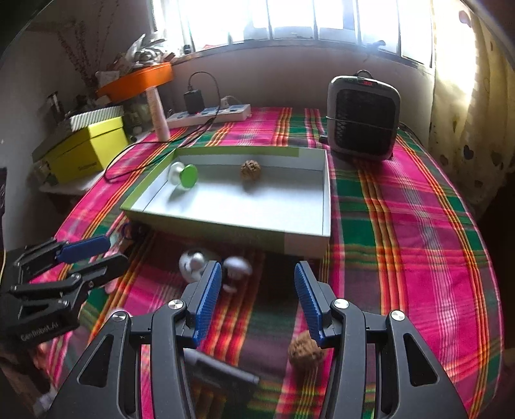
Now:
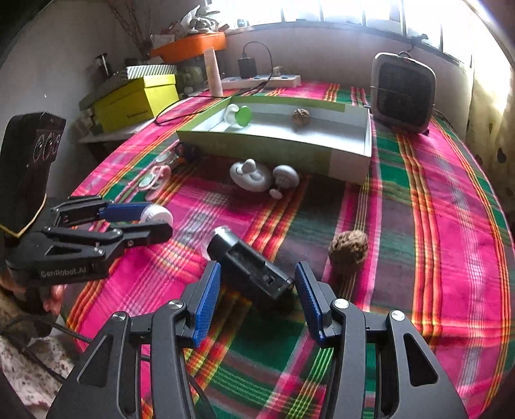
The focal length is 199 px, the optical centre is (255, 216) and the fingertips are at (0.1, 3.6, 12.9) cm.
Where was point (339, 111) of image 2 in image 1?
[292, 156]
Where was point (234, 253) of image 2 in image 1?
[198, 370]
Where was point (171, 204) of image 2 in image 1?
[130, 299]
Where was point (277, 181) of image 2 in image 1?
[229, 275]
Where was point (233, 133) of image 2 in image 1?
[178, 217]
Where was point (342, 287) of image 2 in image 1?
[305, 379]
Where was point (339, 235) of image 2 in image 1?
[296, 340]
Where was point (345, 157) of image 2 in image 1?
[301, 239]
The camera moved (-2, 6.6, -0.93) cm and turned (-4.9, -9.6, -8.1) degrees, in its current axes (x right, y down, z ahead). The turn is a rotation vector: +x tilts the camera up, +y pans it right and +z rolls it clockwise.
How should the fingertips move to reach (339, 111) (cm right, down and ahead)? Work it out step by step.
Match in image 1: (292, 156)
Lens distortion: too large to triangulate
Depth by eye ≈ 25.2 cm
Right of the camera ≈ 12.7 cm
Down from the camera ≈ -16.0 cm
Offset = (right, down, depth) − fingertips = (12.7, -16.0, 25.2) − (0.1, 3.6, 12.9) = (12.6, -19.6, 12.3) cm
Between the fingers? no
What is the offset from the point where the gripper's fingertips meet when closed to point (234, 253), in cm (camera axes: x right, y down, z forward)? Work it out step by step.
Match in image 1: (198, 370)
Lens distortion: too large to triangulate
Depth by eye ≈ 12.5 cm
Right of the camera = (x − centre x) × depth ÷ focal length = (234 − 255) × 12.5 ÷ 199 = -1.3 cm
Down from the camera = (y − centre y) × depth ÷ focal length = (253 − 216) × 12.5 ÷ 199 = 2.3 cm
Offset = (right, down, depth) − fingertips = (-1.3, 2.3, 12.5) − (0.1, 3.6, 12.9) = (-1.4, -1.3, -0.4) cm
Between the fingers? maybe
